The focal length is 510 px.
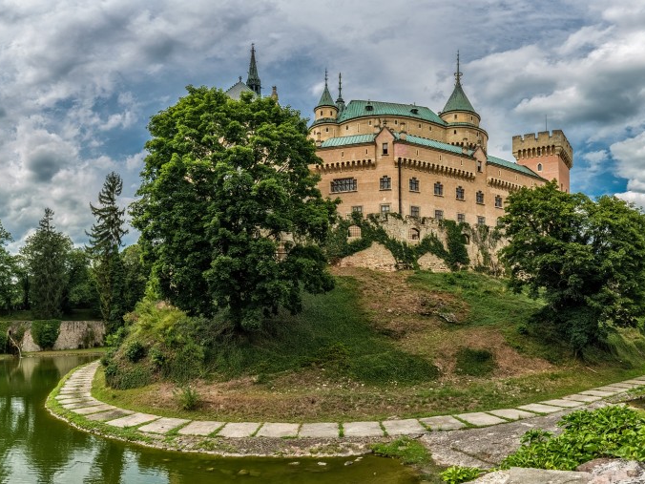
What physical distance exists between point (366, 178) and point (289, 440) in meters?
30.9

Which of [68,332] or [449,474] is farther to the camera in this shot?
[68,332]

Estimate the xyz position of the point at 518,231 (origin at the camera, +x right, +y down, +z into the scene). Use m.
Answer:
(10.56, -0.57, 27.10)

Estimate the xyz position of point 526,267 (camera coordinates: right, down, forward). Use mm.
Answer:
(10538, 1321, 26009)

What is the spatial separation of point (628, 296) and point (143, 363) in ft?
76.9

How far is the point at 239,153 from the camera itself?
67.9 ft

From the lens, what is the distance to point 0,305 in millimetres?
62154

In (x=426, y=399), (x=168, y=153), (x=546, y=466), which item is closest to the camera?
(x=546, y=466)

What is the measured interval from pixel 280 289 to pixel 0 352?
42.2 m

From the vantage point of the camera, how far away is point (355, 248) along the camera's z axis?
39120 mm

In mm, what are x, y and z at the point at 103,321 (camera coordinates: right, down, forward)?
(-22899, 8287, 54435)

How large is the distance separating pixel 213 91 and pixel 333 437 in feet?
52.3

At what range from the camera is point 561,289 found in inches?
1015

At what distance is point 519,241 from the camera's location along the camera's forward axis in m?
26.4

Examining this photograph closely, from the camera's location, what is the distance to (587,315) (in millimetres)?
24606

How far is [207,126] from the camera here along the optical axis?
2151 centimetres

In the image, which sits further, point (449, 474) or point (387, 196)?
point (387, 196)

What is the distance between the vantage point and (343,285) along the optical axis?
32.2 m

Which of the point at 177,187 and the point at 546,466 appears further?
the point at 177,187

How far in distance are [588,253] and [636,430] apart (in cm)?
1838

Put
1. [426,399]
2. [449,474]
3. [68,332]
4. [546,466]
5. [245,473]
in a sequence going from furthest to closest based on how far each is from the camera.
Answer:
[68,332] → [426,399] → [245,473] → [449,474] → [546,466]

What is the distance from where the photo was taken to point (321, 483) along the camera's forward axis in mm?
11518

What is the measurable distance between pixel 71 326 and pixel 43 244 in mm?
11067
